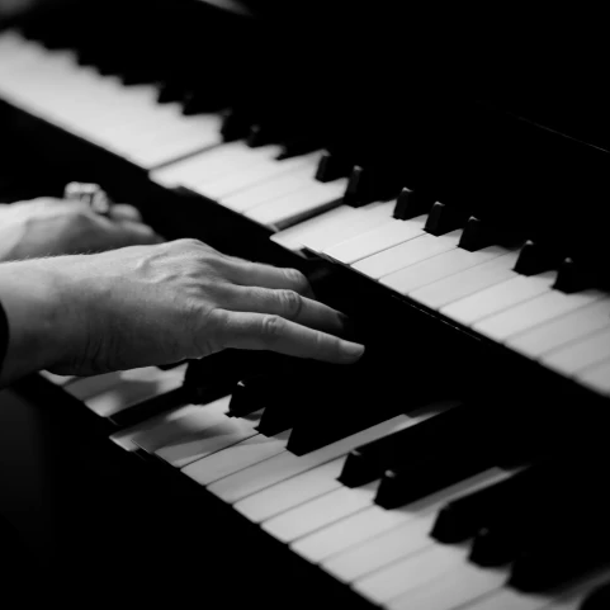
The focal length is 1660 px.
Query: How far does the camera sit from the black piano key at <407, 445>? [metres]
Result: 0.806 m
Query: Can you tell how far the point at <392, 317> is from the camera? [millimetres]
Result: 846 mm
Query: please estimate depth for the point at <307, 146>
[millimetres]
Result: 983 mm
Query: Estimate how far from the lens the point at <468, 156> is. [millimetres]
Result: 911 mm
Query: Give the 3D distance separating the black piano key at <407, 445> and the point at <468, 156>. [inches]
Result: 7.4 in
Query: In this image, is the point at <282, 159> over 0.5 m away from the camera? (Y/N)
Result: Y
